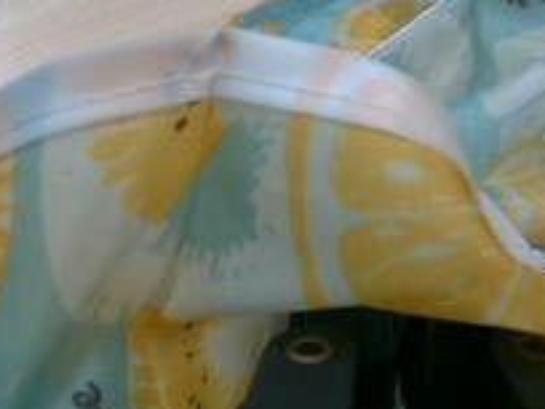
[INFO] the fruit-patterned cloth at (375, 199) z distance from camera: 3 in
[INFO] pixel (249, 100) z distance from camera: 3 in
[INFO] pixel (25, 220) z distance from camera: 3 in
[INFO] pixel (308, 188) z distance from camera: 3 in
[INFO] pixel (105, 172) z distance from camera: 3 in
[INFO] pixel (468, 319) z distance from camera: 3 in
